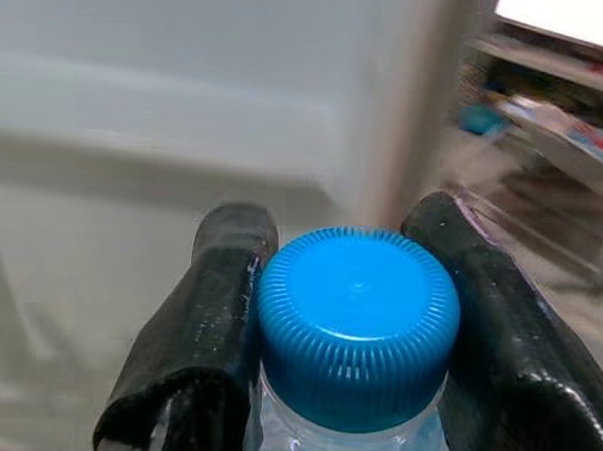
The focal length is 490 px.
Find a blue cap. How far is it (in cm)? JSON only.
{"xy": [359, 308], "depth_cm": 6.7}
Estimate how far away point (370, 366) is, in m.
0.06
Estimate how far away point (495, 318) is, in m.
0.06
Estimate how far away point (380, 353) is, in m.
0.06
